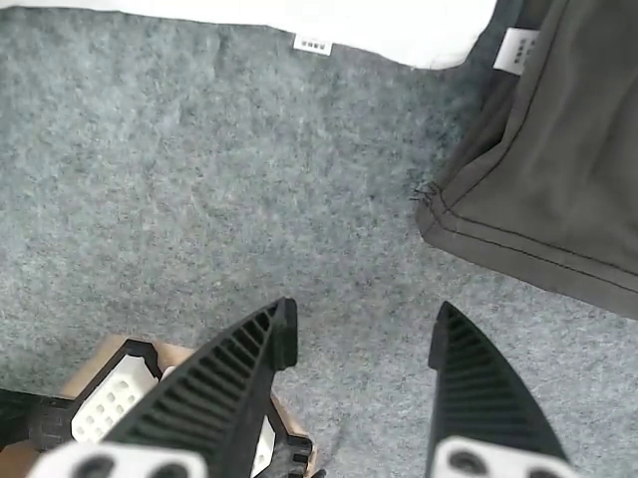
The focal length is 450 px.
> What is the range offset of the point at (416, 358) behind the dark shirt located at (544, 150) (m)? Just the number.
0.073
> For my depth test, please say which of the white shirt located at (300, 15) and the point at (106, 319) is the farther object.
point at (106, 319)
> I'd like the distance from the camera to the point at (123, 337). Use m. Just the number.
0.237
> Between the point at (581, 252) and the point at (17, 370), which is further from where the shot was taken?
point at (17, 370)
